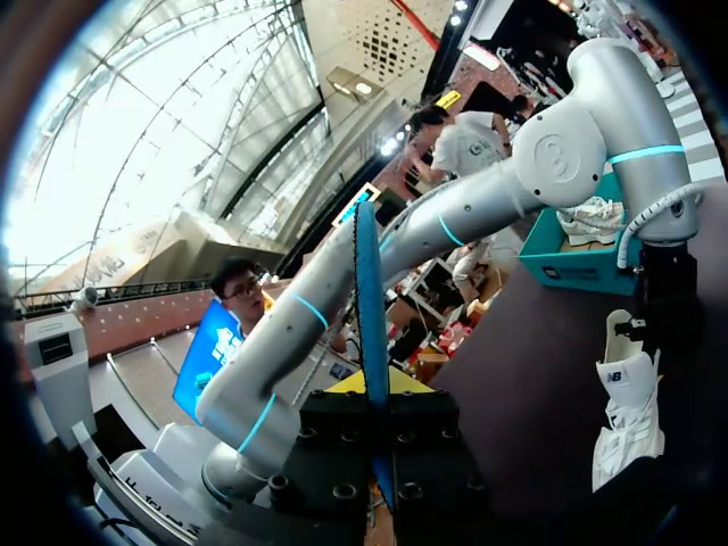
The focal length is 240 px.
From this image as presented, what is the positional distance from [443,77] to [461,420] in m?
7.973

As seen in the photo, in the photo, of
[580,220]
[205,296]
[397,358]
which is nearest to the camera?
[580,220]

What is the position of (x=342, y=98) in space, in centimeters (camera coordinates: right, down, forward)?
(-105.1, -504.8, 521.2)

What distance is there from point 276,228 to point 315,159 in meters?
2.394

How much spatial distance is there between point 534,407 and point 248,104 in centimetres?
577.9

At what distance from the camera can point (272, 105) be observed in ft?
13.052

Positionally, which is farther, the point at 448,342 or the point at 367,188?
the point at 367,188

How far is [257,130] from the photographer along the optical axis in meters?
4.245

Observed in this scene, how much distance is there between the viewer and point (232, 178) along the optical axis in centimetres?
463.2

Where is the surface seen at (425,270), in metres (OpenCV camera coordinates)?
(0.499, -0.106, 2.609)

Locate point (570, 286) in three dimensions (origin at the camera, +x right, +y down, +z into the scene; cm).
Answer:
(52.2, 1.7, 50.8)

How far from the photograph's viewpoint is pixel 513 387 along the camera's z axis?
1.640ft

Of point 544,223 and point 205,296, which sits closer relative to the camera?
point 544,223

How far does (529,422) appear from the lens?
37.7 cm

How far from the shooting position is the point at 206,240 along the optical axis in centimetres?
414.4

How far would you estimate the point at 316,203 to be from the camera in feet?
24.417

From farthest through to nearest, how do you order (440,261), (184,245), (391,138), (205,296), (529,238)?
(391,138) → (184,245) → (205,296) → (440,261) → (529,238)

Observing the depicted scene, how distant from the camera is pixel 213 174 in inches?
156.62

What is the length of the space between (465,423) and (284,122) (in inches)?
262.84

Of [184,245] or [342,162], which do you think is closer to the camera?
[184,245]

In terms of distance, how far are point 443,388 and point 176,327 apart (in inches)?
140.37

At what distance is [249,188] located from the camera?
17.183ft

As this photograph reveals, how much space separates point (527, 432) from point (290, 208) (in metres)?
7.452
